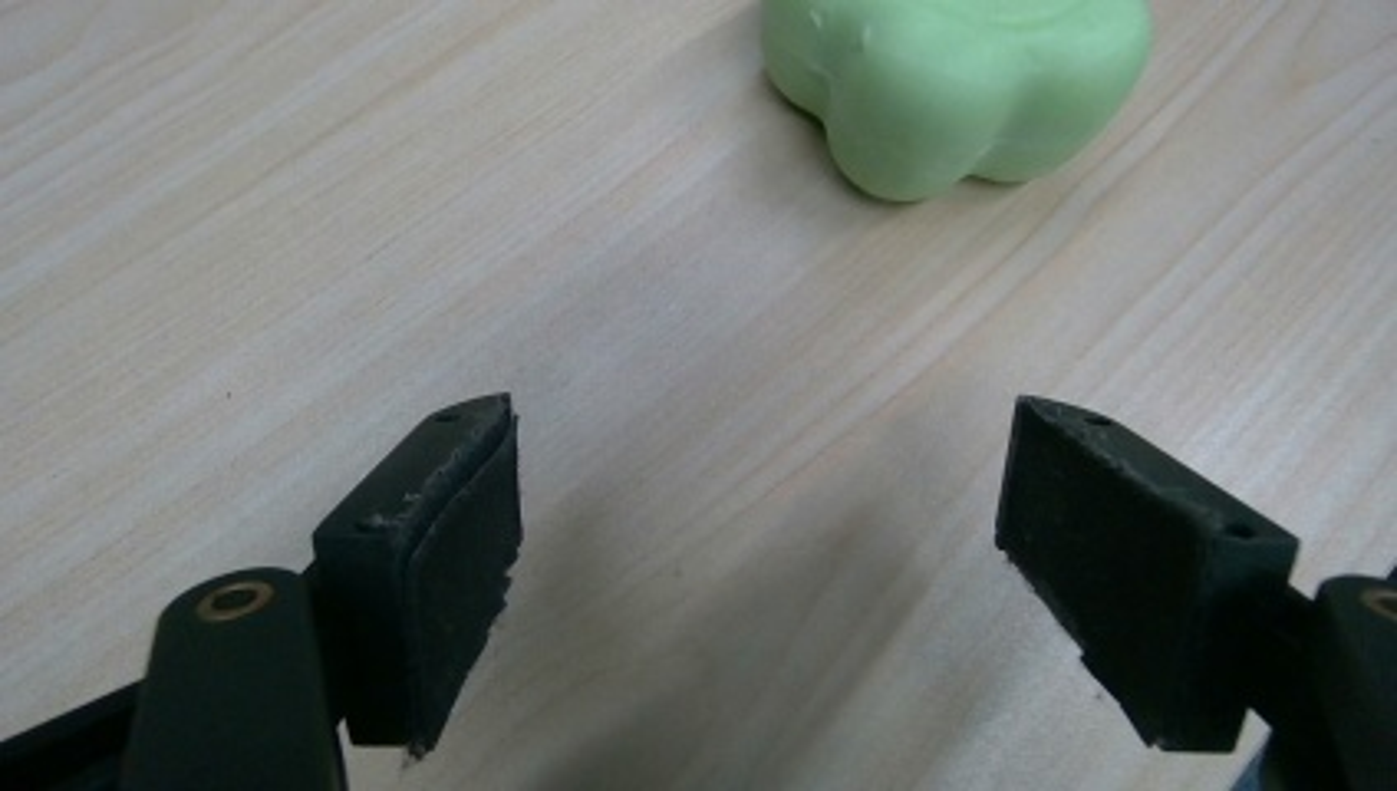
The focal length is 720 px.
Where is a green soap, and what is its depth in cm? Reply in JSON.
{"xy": [957, 90], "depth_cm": 11.0}
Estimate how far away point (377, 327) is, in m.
0.13
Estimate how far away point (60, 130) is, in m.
0.14
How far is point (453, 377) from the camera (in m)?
0.13
